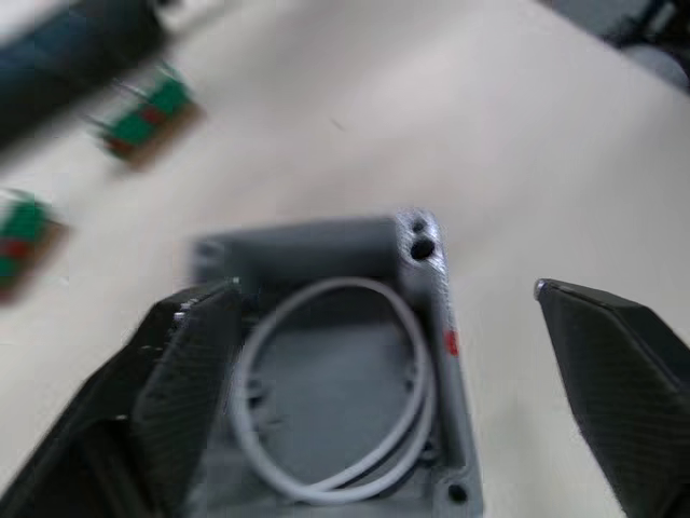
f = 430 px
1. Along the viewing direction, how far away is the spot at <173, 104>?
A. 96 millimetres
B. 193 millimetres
B
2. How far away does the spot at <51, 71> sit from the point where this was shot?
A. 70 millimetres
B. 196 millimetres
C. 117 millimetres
B
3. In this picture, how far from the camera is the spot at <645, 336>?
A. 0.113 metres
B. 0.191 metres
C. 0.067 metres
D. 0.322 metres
C
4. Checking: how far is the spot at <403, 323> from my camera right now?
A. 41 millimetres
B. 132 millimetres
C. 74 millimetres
B
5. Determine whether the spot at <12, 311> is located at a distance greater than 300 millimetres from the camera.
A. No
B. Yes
A
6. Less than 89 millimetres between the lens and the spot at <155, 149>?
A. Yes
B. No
B
